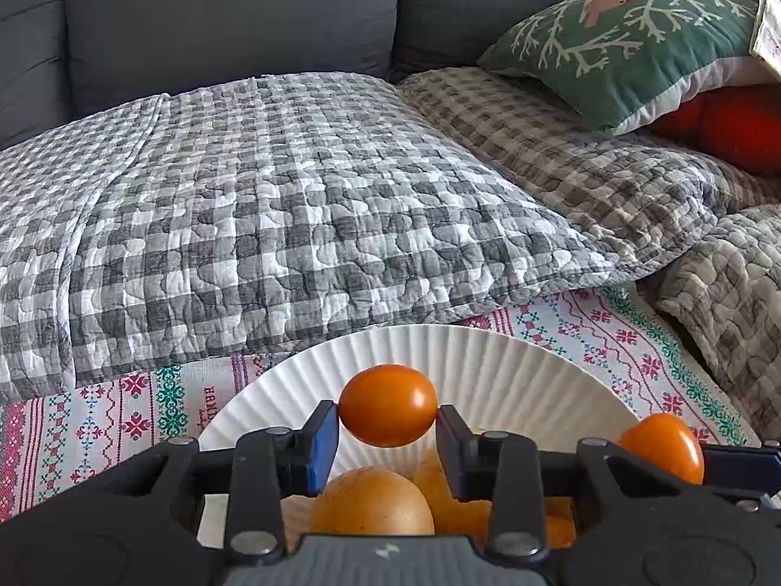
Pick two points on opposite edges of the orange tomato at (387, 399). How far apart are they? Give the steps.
Actual size ≈ 2.9 cm
Endpoints: (387, 364), (387, 448)
Apparent size = 448 - 364 = 84 px
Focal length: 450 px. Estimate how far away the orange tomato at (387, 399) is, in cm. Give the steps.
Depth = focal length * actual size / apparent size = 450 * 2.9 / 84 = 15.5 cm
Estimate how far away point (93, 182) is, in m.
0.322
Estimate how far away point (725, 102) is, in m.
0.342
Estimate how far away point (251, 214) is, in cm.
27.8
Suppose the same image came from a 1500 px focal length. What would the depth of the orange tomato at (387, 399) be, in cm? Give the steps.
Depth = focal length * actual size / apparent size = 1500 * 2.9 / 84 = 51.8 cm
